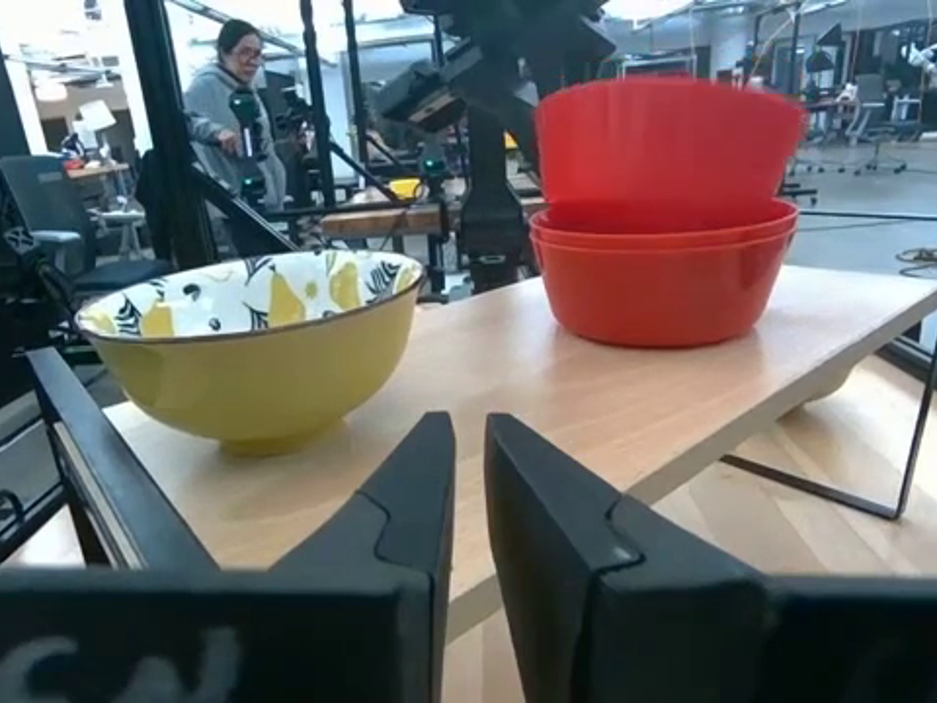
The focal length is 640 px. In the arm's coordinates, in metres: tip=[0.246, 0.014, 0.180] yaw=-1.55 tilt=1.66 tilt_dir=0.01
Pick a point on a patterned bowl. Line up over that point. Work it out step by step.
Patterned bowl: pixel (248, 344)
Going straight down, the gripper lands at: (485, 678)
Offset right in the image ≈ -0.054 m
Offset up in the image ≈ 0.064 m
Image right, in the arm's axes = (cos(yaw), sin(yaw)) = (cos(-1.55), sin(-1.55)) = (0.021, -1.000)
Image up, in the arm's axes = (-sin(yaw), cos(yaw)) = (1.000, 0.021)
Move = offset right × image right + offset up × image up = -0.054 × (0.021, -1.000) + 0.064 × (1.000, 0.021) = (0.063, 0.055) m
New position = tip + move = (0.246, 0.014) + (0.063, 0.055) = (0.309, 0.069) m
Length of the move = √(0.063² + 0.055²) = 0.084 m
Already lined up (within 0.02 m)? 0.084 ≥ 0.02, so no
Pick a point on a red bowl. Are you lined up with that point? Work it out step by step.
Red bowl: pixel (649, 139)
Going straight down, the gripper lands at: (485, 678)
Offset right in the image ≈ 0.092 m
Offset up in the image ≈ 0.170 m
Image right, in the arm's axes = (cos(yaw), sin(yaw)) = (cos(-1.55), sin(-1.55)) = (0.021, -1.000)
Image up, in the arm's axes = (-sin(yaw), cos(yaw)) = (1.000, 0.021)
Move = offset right × image right + offset up × image up = 0.092 × (0.021, -1.000) + 0.170 × (1.000, 0.021) = (0.172, -0.088) m
New position = tip + move = (0.246, 0.014) + (0.172, -0.088) = (0.418, -0.074) m
Length of the move = √(0.172² + (-0.088)²) = 0.193 m
Lined up (within 0.02 m)? 0.193 ≥ 0.02, so no
